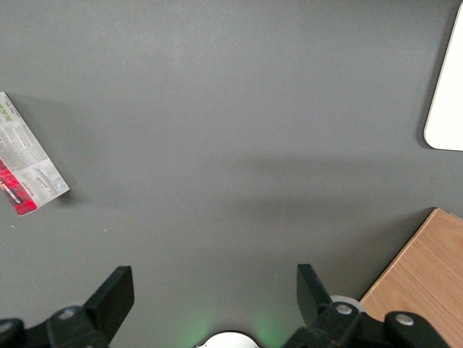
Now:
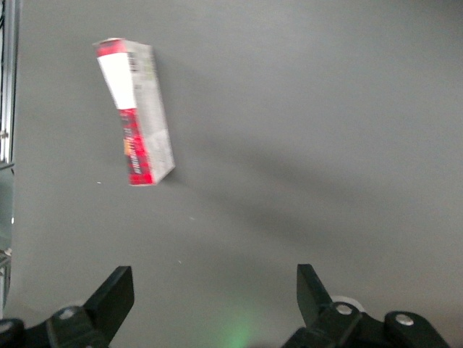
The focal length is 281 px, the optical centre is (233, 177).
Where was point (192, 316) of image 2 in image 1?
[145, 320]
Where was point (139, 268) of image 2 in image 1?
[81, 292]
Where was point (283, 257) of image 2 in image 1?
[197, 237]
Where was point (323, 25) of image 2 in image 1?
[136, 27]
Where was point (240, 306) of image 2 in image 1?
[182, 295]
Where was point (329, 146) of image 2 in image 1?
[188, 126]
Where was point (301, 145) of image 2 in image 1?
[165, 133]
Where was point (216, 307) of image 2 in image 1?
[162, 304]
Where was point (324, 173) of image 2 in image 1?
[195, 150]
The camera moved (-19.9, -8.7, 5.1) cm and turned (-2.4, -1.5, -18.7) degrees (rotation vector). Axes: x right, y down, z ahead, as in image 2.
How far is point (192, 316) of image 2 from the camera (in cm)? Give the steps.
In image 1: (145, 320)
Lens distortion: small
With the camera's turn undone = (145, 320) rotated by (2.4, 1.5, 18.7) degrees = (116, 271)
Disparity in x = 116 - 192 = -76 px
Pixels from centre = 116 - 233 = -117 px
Depth = (focal length × move right - pixels from centre × move ahead) / disparity = (281 × (-19.9) - (-117) × 5.1) / (-76) = (-5591.9 - (-596.7)) / (-76) = -4995.2 / (-76) = 65.7 cm
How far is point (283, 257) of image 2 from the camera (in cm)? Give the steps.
In image 1: (197, 237)
Lens distortion: small
With the camera's turn undone = (197, 237) rotated by (2.4, 1.5, 18.7) degrees = (189, 211)
Disparity in x = 189 - 283 = -94 px
Pixels from centre = 189 - 233 = -44 px
Depth = (focal length × move right - pixels from centre × move ahead) / disparity = (281 × (-19.9) - (-44) × 5.1) / (-94) = (-5591.9 - (-224.4)) / (-94) = -5367.5 / (-94) = 57.1 cm
